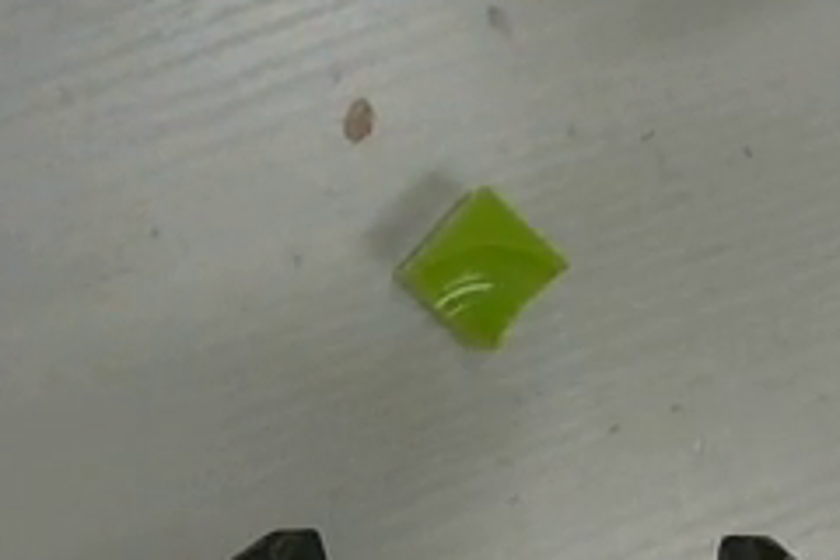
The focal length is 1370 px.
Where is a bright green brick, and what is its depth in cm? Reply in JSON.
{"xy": [481, 271], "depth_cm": 18.2}
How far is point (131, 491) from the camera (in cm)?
18.4
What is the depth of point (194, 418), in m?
0.185
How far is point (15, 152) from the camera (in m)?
0.177
